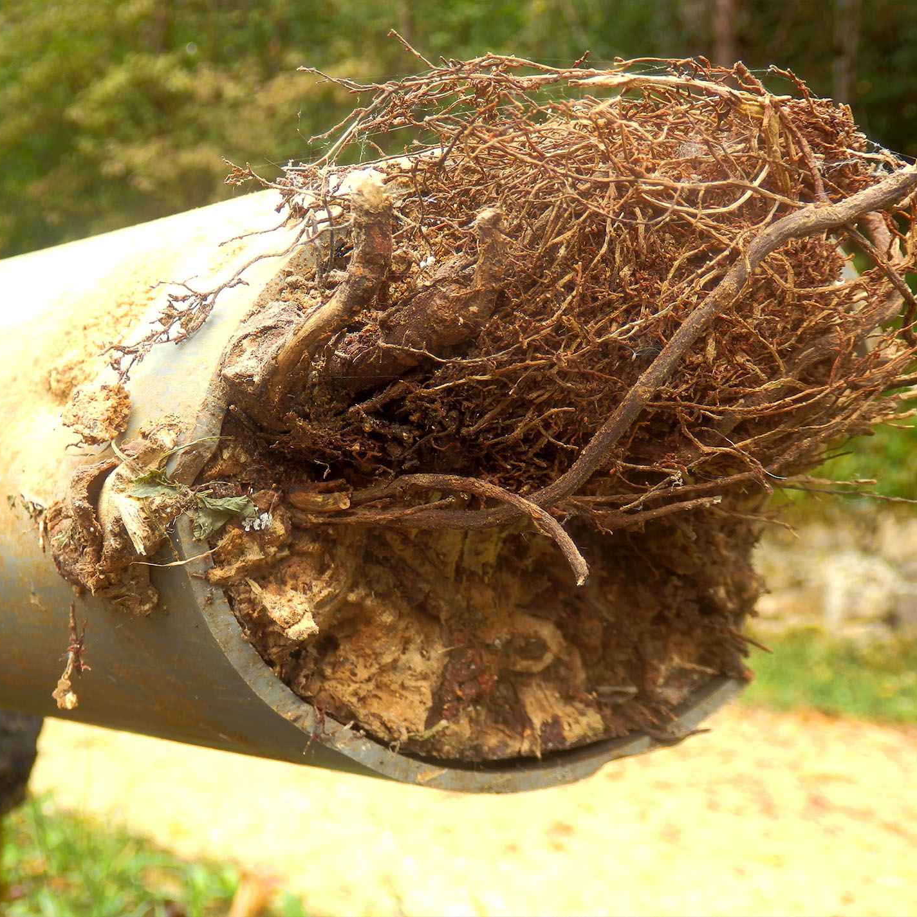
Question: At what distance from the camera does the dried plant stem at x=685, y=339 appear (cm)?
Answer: Roughly 37.1 cm from the viewpoint.

